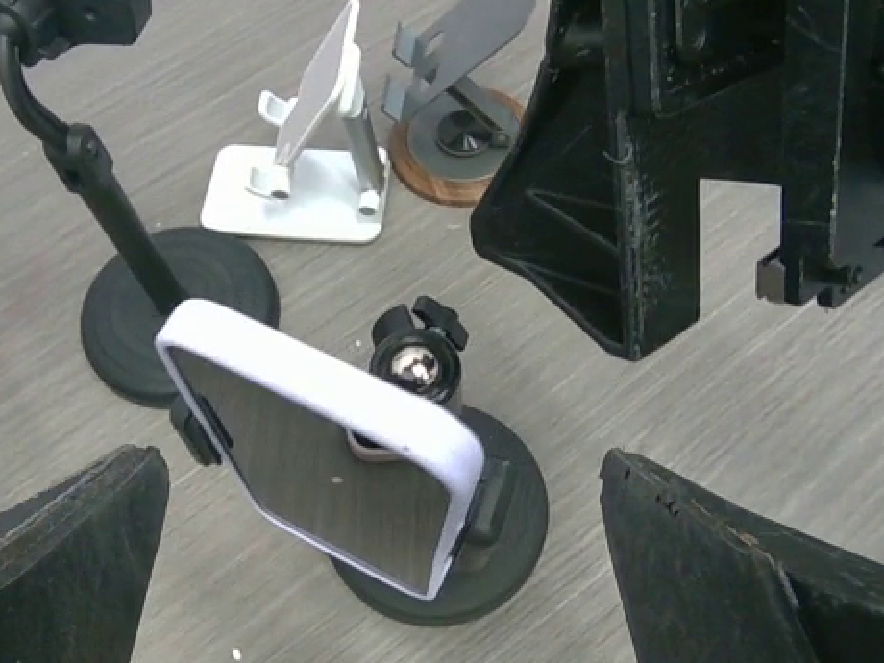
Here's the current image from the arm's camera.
- In standard image coordinates, is the x value of the phone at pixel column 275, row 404 less than half the image width?
- Yes
- In standard image coordinates, is the x value of the phone greater than half the image width?
- No
